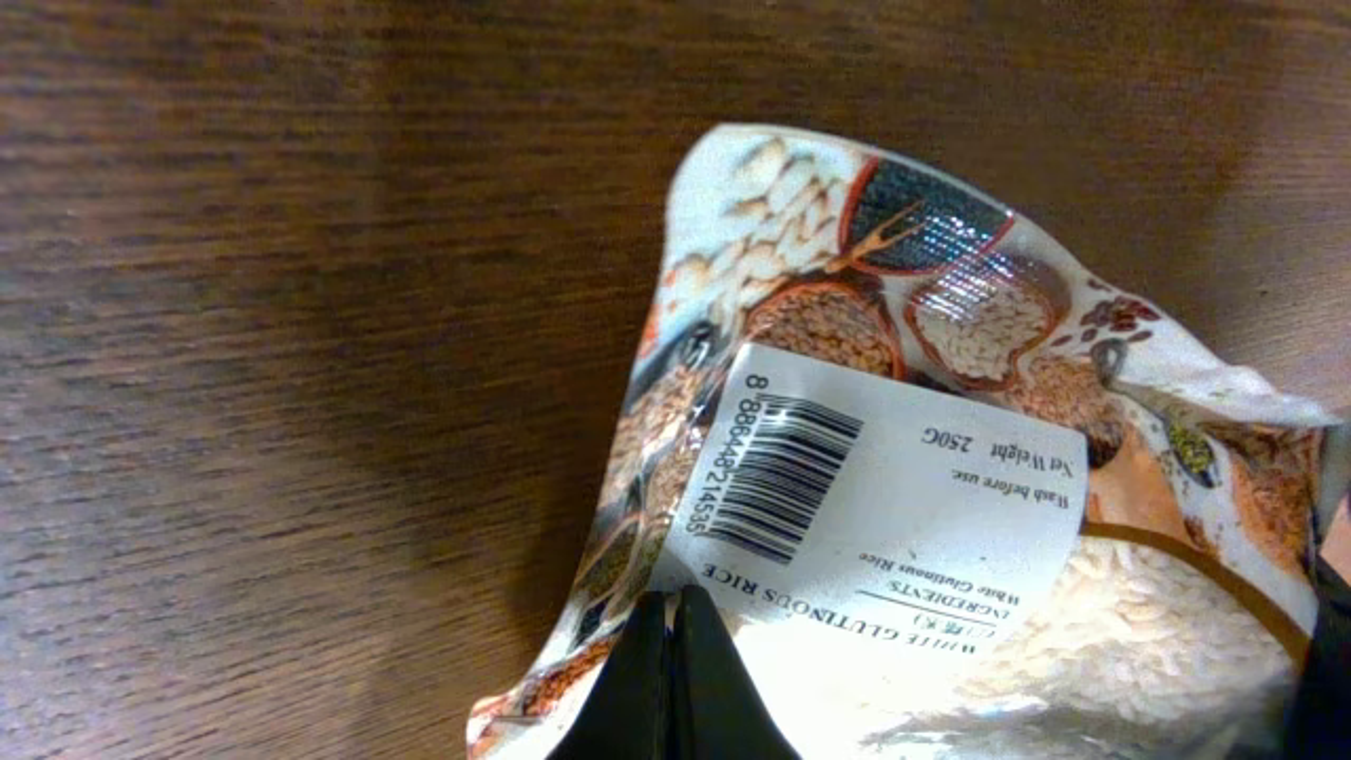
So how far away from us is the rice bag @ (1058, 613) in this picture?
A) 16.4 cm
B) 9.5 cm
B
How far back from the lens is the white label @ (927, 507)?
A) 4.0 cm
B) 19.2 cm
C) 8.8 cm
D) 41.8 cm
C
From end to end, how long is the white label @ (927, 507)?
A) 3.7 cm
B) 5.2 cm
B
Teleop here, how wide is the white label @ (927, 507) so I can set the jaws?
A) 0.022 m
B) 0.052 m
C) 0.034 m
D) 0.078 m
C
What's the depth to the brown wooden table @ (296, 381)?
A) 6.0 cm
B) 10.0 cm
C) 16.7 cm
A
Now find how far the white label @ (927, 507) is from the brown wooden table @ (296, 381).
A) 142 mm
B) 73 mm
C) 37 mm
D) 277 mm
B
